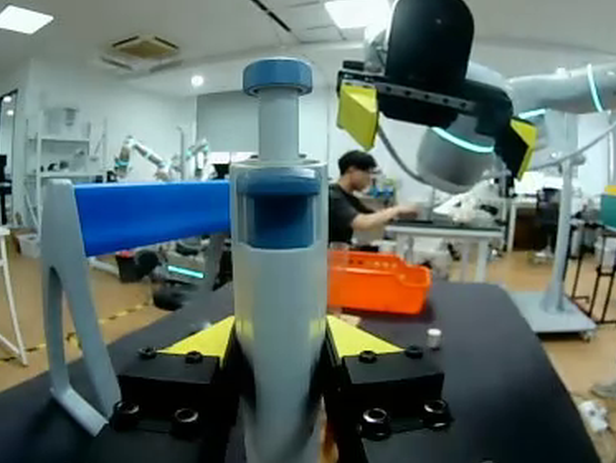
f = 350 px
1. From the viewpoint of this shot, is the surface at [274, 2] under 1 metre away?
no
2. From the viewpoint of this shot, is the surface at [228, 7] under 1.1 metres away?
no
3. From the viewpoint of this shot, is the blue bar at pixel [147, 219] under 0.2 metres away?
no
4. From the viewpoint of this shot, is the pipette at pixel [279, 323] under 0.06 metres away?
no
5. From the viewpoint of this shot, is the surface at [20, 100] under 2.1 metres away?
no
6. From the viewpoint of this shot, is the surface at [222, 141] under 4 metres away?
no
